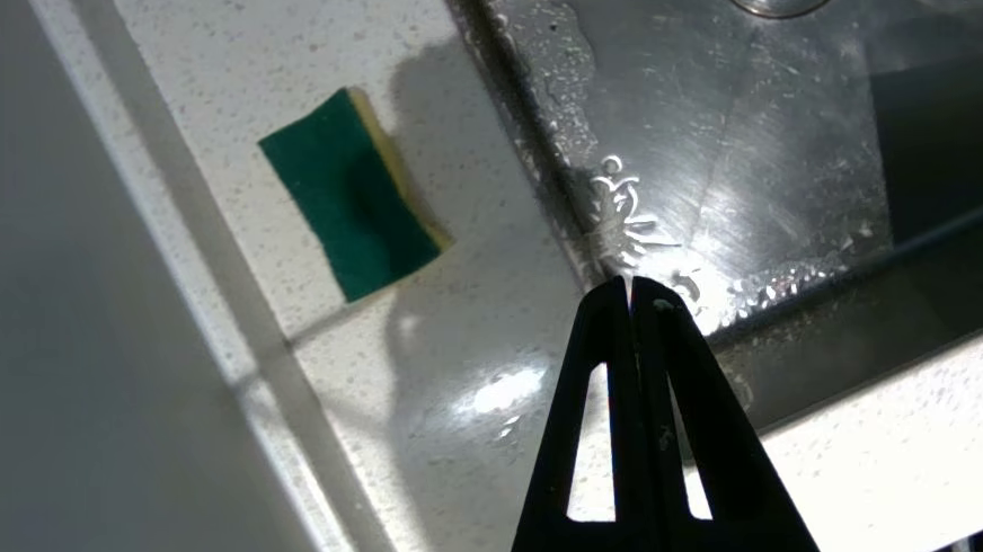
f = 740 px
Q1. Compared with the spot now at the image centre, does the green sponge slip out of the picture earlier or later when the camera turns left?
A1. later

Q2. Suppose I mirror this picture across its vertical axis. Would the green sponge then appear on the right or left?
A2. right

